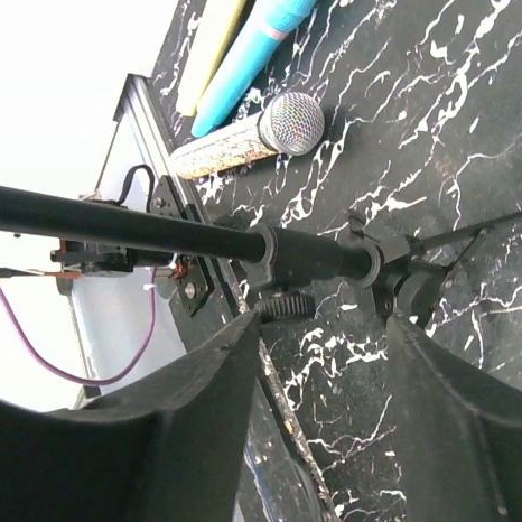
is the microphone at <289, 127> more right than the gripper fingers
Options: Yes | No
No

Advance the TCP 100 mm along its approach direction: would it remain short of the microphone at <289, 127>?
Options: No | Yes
Yes

